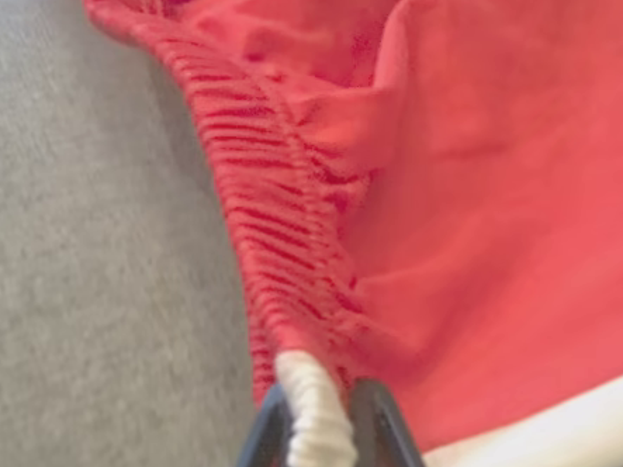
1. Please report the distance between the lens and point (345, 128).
0.136 meters
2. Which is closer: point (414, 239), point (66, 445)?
point (66, 445)
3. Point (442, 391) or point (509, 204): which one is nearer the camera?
point (442, 391)
